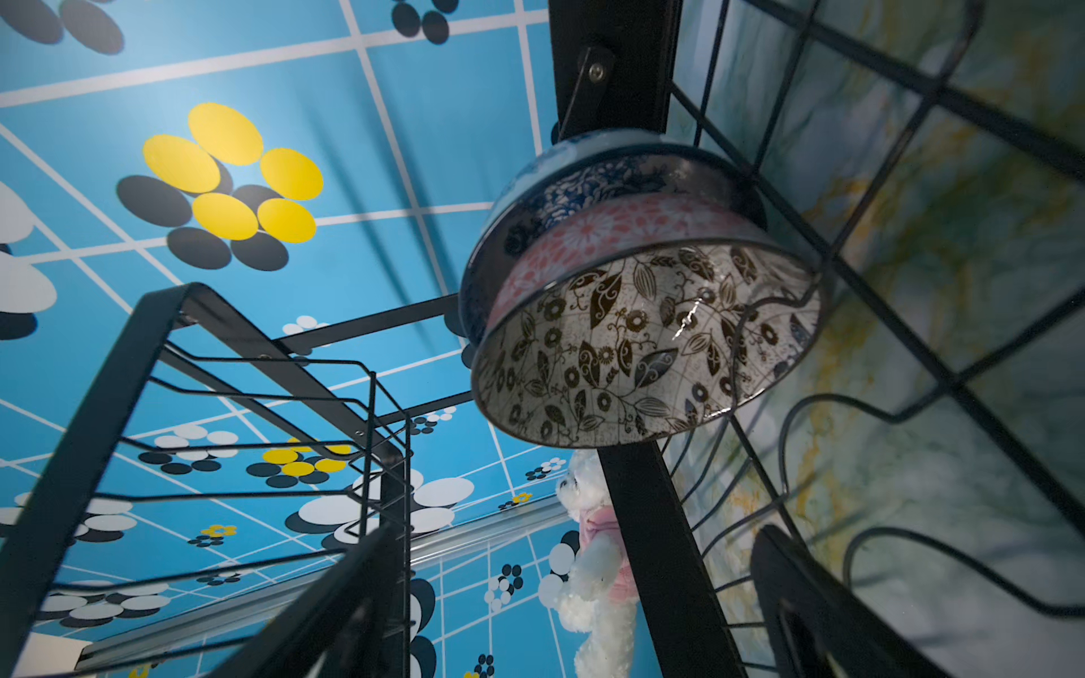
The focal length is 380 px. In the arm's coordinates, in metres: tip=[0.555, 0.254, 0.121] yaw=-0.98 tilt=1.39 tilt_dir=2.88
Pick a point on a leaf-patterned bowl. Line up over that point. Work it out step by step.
Leaf-patterned bowl: at (627, 295)
Going straight down, the gripper lands at: (929, 445)
Gap right in the image ≈ -0.080 m
Gap up in the image ≈ -0.040 m, after correcting for the viewing angle (in raw pixels, the point is above the landing spot)
Image right, in the arm's axes = (cos(yaw), sin(yaw)) = (cos(-0.98), sin(-0.98)) = (0.557, -0.830)
Image up, in the arm's axes = (-sin(yaw), cos(yaw)) = (0.830, 0.557)
Move = gap right · image right + gap up · image up = -0.080 · (0.557, -0.830) + (-0.040) · (0.830, 0.557) = (-0.078, 0.044) m
New position = tip + move = (0.555, 0.254) + (-0.078, 0.044) = (0.477, 0.298) m
Length of the move = √((-0.078)² + 0.044²) = 0.090 m
Lined up before the move (within 0.02 m)? 0.090 ≥ 0.02, so no
